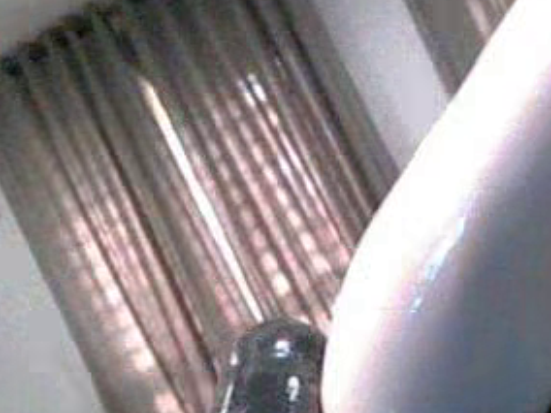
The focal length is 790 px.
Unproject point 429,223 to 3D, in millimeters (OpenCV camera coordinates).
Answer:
(13, 1, 66)

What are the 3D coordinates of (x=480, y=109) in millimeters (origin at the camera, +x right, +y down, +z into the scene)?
(17, -8, 67)

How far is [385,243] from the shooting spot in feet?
0.230

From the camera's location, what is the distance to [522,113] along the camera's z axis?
0.210ft

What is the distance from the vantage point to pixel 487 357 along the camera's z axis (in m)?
0.063

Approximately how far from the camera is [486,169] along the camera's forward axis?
0.211ft

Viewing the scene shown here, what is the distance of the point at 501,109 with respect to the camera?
2.57 inches

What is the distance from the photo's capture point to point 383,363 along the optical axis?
66mm

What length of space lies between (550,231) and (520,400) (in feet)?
0.047

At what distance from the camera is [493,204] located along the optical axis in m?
0.063

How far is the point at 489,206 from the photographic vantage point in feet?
0.208

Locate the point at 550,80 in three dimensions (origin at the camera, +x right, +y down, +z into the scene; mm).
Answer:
(22, -10, 63)

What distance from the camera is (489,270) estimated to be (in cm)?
6.3
